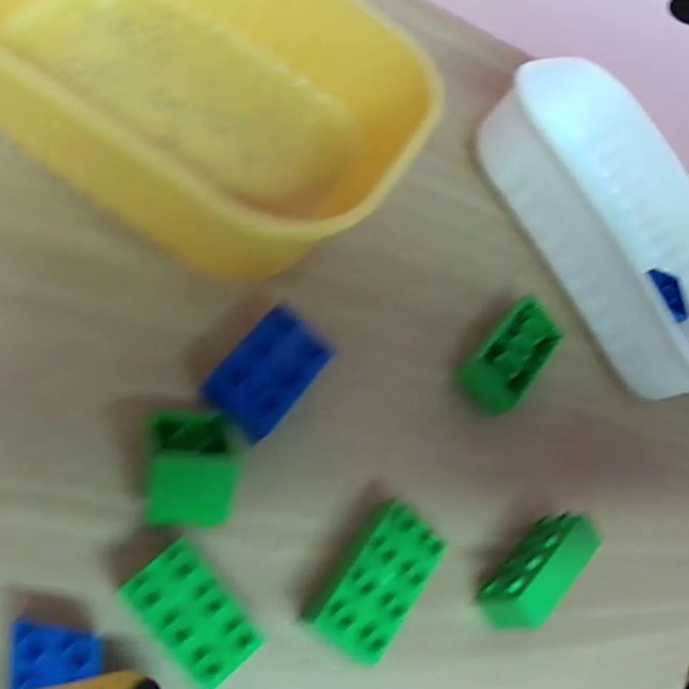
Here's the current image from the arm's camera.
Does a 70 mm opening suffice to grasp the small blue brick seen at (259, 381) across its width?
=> yes
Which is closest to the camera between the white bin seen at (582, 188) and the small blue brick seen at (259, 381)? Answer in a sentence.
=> The small blue brick sits closer.
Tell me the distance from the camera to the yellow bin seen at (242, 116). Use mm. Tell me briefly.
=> Maybe 267 mm.
